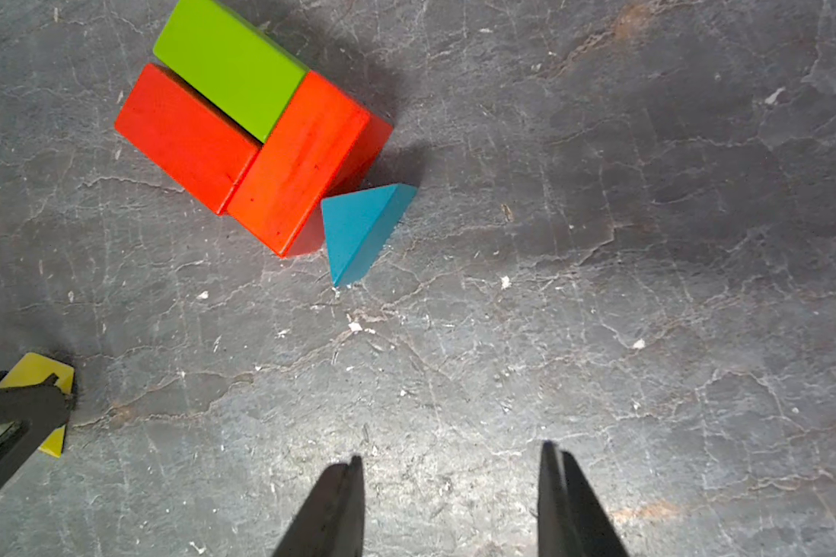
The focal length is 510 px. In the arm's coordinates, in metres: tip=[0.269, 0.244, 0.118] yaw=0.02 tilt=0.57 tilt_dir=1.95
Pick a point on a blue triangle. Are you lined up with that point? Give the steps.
Blue triangle: at (365, 230)
Where the gripper would land: (497, 372)
Error right in the image: about -0.045 m
Error up in the image: about 0.051 m
Image right, in the arm's axes = (cos(yaw), sin(yaw)) = (cos(0.02), sin(0.02)) = (1.000, 0.020)
Image up, in the arm's axes = (-sin(yaw), cos(yaw)) = (-0.020, 1.000)
Move = error right * image right + error up * image up = -0.045 * (1.000, 0.020) + 0.051 * (-0.020, 1.000) = (-0.046, 0.050) m
Target = tip + move = (0.269, 0.244) + (-0.046, 0.050) = (0.223, 0.294) m
Distance to move = sqrt((-0.046)^2 + 0.050^2) = 0.068 m
Lined up (within 0.02 m)? 0.068 >= 0.02, so no
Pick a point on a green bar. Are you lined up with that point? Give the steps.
Green bar: at (228, 61)
Where the gripper would land: (497, 372)
Error right in the image: about -0.099 m
Error up in the image: about 0.111 m
Image right, in the arm's axes = (cos(yaw), sin(yaw)) = (cos(0.02), sin(0.02)) = (1.000, 0.020)
Image up, in the arm's axes = (-sin(yaw), cos(yaw)) = (-0.020, 1.000)
Move = error right * image right + error up * image up = -0.099 * (1.000, 0.020) + 0.111 * (-0.020, 1.000) = (-0.101, 0.109) m
Target = tip + move = (0.269, 0.244) + (-0.101, 0.109) = (0.168, 0.353) m
Distance to move = sqrt((-0.101)^2 + 0.109^2) = 0.149 m
Lined up (within 0.02 m)? 0.149 >= 0.02, so no
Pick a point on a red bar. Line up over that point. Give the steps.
Red bar: at (186, 136)
Where the gripper would land: (497, 372)
Error right in the image: about -0.116 m
Error up in the image: about 0.084 m
Image right, in the arm's axes = (cos(yaw), sin(yaw)) = (cos(0.02), sin(0.02)) = (1.000, 0.020)
Image up, in the arm's axes = (-sin(yaw), cos(yaw)) = (-0.020, 1.000)
Move = error right * image right + error up * image up = -0.116 * (1.000, 0.020) + 0.084 * (-0.020, 1.000) = (-0.118, 0.082) m
Target = tip + move = (0.269, 0.244) + (-0.118, 0.082) = (0.151, 0.326) m
Distance to move = sqrt((-0.118)^2 + 0.082^2) = 0.144 m
Lined up to begin with (within 0.02 m)? 0.144 >= 0.02, so no
